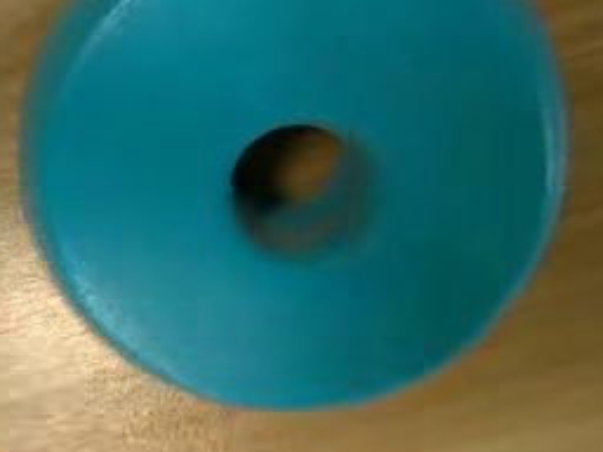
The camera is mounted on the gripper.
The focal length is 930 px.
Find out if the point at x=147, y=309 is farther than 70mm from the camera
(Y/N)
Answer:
Y
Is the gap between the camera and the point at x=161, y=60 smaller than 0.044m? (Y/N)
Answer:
N
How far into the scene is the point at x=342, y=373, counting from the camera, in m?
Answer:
0.111m
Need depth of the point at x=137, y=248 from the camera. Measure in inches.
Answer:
4.0in
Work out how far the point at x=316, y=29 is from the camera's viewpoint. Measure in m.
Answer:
0.093m
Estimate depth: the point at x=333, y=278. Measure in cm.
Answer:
10.5cm
